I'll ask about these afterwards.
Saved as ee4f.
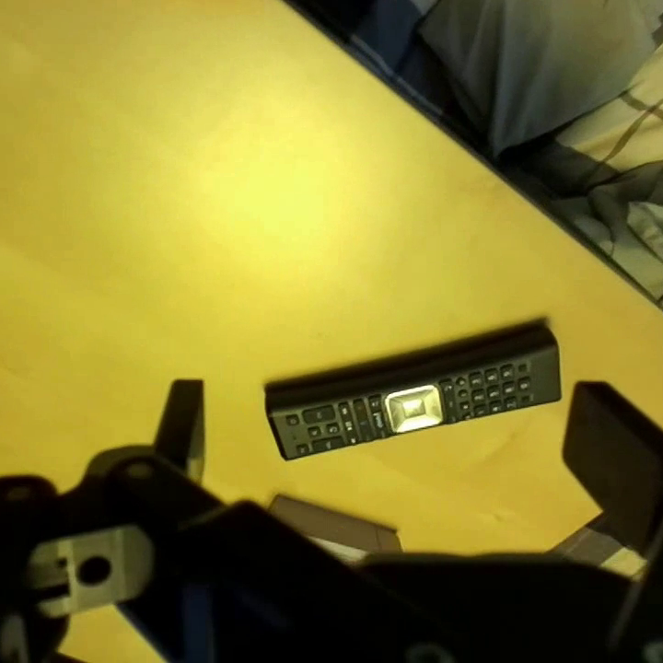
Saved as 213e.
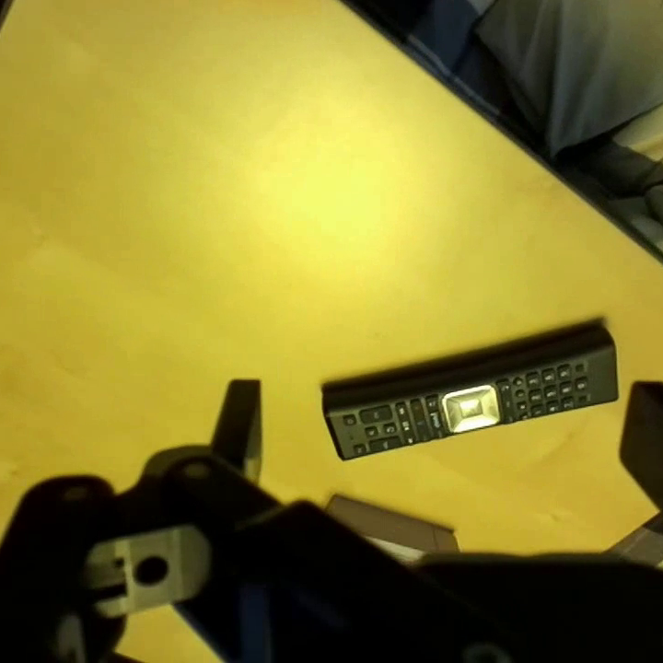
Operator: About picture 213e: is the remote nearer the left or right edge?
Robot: right
